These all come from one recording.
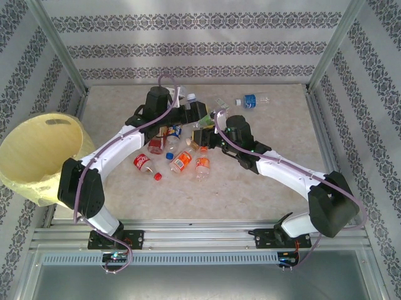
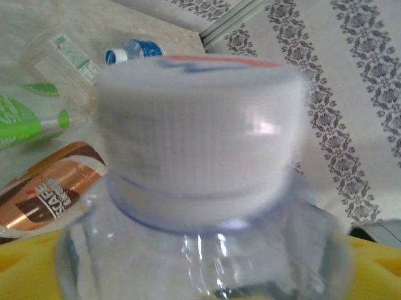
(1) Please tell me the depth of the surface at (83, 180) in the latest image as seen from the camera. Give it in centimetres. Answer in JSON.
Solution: {"result_cm": 26.0}
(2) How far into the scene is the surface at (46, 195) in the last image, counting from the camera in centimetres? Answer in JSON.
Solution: {"result_cm": 23.2}
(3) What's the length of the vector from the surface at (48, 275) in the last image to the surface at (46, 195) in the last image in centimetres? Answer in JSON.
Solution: {"result_cm": 18.8}
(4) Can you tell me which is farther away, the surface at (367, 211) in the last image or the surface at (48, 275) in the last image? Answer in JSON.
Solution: {"result": "surface at (367, 211) in the last image"}
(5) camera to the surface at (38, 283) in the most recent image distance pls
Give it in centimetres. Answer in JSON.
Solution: {"result_cm": 6.8}
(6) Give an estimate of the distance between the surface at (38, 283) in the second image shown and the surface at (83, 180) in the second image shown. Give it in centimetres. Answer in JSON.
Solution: {"result_cm": 20.6}
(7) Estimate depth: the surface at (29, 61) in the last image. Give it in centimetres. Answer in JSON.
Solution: {"result_cm": 31.5}
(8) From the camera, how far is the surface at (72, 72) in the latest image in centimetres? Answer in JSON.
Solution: {"result_cm": 29.7}
